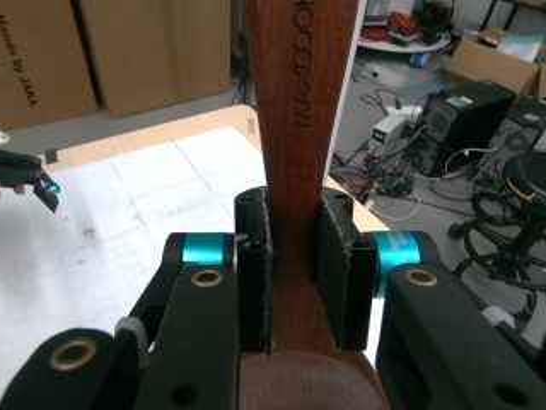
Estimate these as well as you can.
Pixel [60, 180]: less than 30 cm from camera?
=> No
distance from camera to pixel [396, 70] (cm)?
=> 271.6 cm
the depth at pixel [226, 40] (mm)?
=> 2134 mm
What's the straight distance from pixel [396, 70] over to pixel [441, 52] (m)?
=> 0.516 m
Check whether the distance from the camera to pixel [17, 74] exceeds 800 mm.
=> Yes
